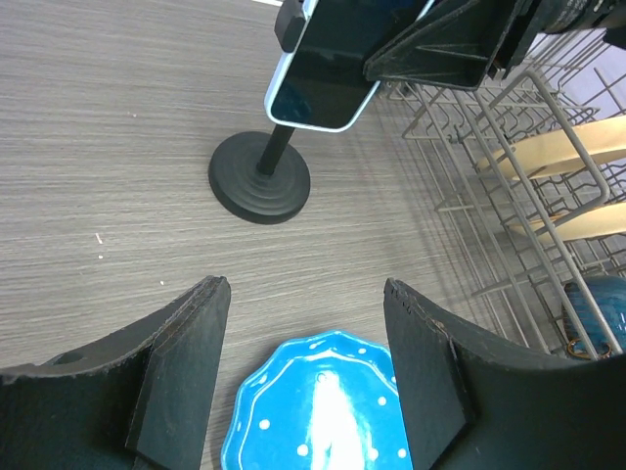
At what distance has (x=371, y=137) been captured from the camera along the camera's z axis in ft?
1.713

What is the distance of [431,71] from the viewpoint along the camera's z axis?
0.872 feet

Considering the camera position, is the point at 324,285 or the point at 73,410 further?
the point at 324,285

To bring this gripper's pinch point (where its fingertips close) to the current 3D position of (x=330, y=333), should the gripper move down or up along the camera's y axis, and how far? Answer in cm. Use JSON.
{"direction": "down", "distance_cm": 7.0}

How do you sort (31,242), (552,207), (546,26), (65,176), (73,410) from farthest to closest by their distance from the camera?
1. (552,207)
2. (65,176)
3. (31,242)
4. (546,26)
5. (73,410)

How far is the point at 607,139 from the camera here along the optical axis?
389 millimetres

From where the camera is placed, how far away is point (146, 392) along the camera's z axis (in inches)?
2.94

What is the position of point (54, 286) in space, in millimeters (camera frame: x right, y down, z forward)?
(-208, 40, 305)

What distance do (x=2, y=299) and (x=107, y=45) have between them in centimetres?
29.2

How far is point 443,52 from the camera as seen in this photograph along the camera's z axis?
0.250 metres

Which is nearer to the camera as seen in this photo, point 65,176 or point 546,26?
point 546,26

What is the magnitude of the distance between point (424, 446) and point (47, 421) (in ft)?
0.284

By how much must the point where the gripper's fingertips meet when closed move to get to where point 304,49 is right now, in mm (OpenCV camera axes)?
(-2, -136, 90)

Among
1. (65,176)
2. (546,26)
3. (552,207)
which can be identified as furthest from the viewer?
(552,207)

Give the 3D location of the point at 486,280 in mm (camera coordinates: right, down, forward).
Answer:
(222, 56, 490)

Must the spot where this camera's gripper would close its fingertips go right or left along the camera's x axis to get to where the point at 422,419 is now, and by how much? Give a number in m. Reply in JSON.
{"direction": "right", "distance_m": 0.032}

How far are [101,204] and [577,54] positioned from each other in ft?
2.917

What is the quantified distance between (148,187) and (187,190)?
3.7 cm

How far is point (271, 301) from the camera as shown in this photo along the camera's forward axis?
1.212ft

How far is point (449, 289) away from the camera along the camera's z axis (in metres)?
0.461

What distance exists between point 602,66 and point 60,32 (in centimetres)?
92.3

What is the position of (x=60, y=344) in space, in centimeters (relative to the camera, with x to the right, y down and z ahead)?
(-19.3, 8.2, 29.0)

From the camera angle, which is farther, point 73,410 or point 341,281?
point 341,281

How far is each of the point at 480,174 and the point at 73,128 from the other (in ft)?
1.581

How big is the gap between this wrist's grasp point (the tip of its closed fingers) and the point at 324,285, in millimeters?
252

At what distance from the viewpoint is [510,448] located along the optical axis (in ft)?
0.206

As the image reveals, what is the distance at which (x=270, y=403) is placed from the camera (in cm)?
31.9
